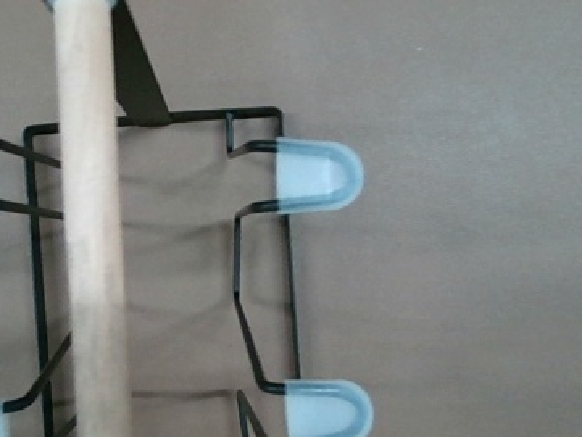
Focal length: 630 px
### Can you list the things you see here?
A pale rod, a black wire rack, light blue tips and a plain grey-brown surface.

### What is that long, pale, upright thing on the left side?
It looks like a light-coloured wooden rod or handle.

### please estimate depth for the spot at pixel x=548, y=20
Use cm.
33.7 cm

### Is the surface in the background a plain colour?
Yes, it is a plain grey-brown.

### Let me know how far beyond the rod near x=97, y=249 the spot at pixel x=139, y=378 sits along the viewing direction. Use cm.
17.0 cm

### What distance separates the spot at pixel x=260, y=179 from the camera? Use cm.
31.8 cm

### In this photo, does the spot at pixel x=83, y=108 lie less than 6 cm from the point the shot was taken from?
no

